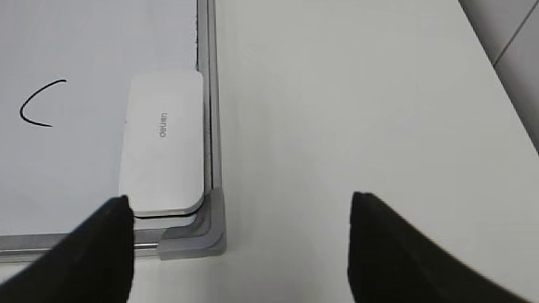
Operator: gripper to the eraser near (163, 143): go left or go right?
Robot: left
Operator: Along the tool's pointing axis, how far past the tip is the eraser near (163, 143) in cm? Digits only.
Robot: 20.8
